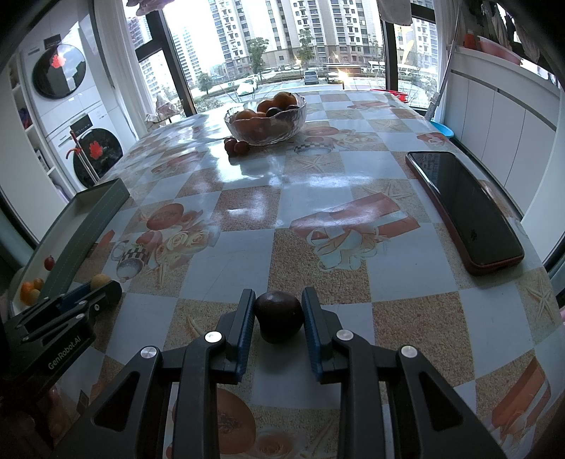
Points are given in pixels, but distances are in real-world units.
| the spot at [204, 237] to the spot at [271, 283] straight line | 3.1 inches |
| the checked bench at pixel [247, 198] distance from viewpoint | 8.3 inches |
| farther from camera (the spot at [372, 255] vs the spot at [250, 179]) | the spot at [250, 179] |
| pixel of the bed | bed not found |
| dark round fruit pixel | [279, 316] |
